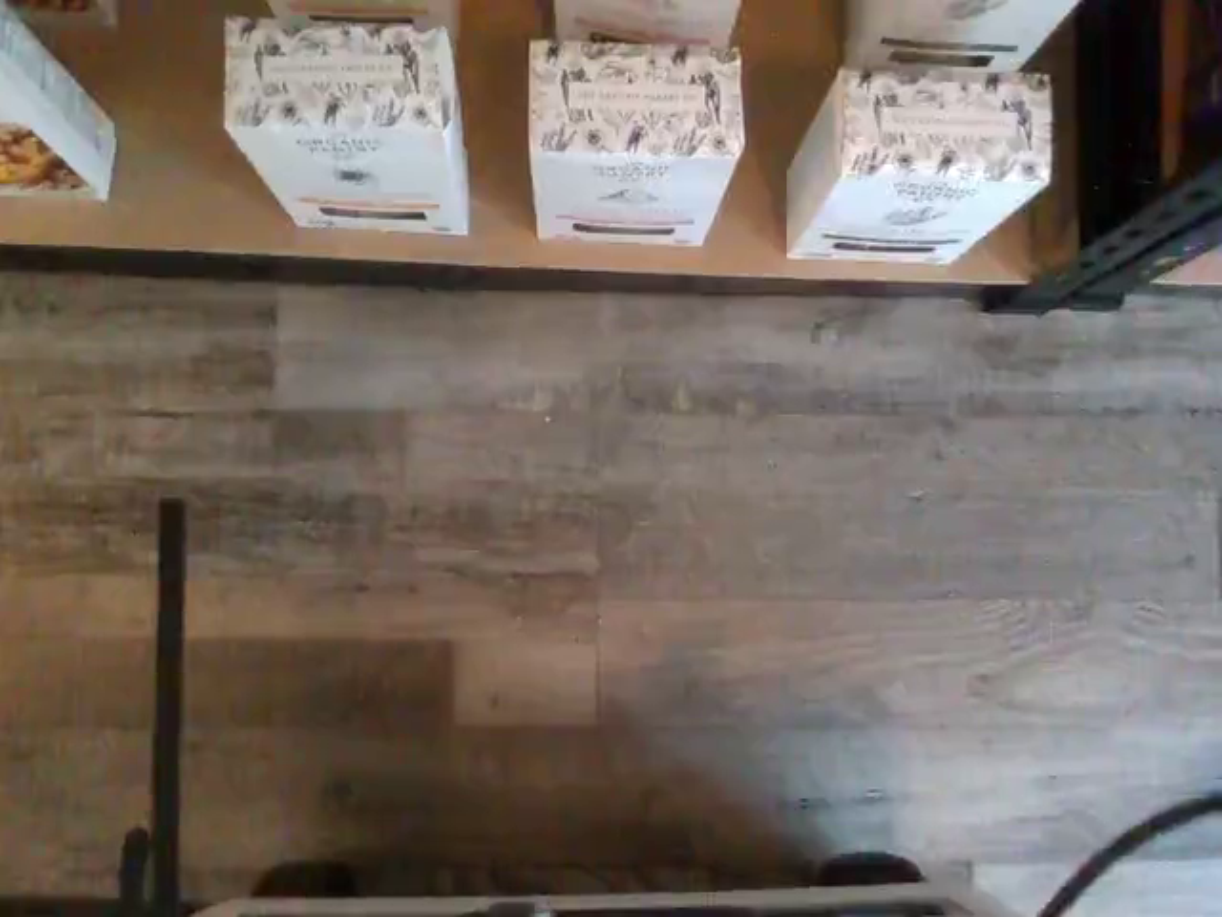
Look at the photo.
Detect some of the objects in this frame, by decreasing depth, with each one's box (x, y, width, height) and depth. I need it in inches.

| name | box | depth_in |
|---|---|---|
| white food box | [0, 0, 116, 201] | 28.9 |
| white food box | [787, 69, 267, 195] | 25.6 |
| white food box | [529, 42, 216, 204] | 25.5 |
| white food box | [225, 17, 245, 218] | 25.2 |

